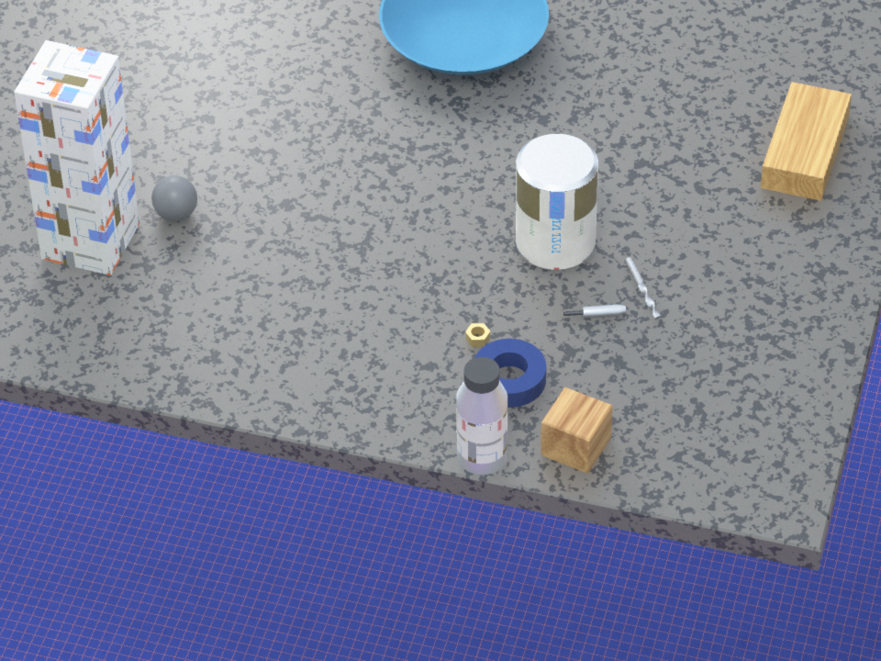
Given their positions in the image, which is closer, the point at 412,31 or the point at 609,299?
the point at 609,299

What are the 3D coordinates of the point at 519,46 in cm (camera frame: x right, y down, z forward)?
(7.8, -27.9, 292.1)

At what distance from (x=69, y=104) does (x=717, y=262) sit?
613 millimetres

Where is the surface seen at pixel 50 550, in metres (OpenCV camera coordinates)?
(-0.459, 0.259, 3.499)

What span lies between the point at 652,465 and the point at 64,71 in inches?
24.43

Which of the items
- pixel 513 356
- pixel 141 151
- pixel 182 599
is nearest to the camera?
pixel 513 356

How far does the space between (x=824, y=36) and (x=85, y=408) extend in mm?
838

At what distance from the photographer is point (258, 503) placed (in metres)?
3.54

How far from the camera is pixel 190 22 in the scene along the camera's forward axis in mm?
2969

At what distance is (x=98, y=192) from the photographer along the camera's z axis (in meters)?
2.66

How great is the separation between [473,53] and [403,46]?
70mm

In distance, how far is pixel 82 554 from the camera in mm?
3495

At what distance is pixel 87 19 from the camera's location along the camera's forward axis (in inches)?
117.07

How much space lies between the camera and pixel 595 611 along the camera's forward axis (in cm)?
342.7

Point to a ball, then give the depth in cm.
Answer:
(174, 198), 275.1 cm

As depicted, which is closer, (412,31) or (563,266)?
(563,266)

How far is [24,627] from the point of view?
3424mm

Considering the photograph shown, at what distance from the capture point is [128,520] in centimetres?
352.7
